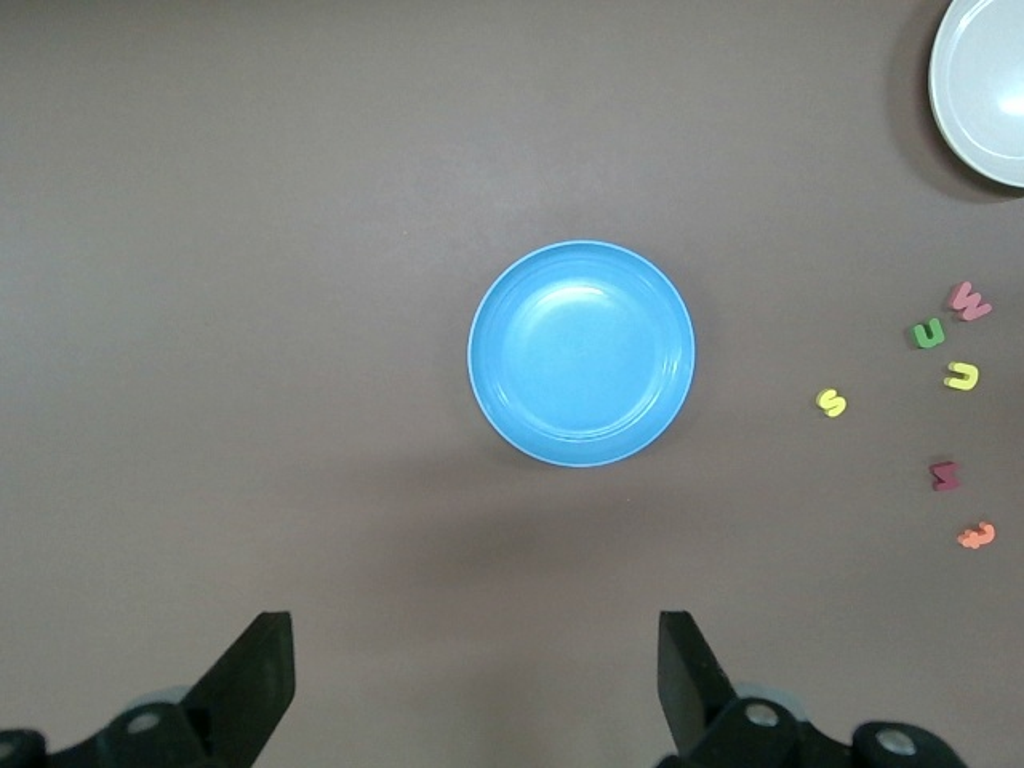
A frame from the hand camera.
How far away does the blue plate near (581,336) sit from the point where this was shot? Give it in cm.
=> 55.6 cm
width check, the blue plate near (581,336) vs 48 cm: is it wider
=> no
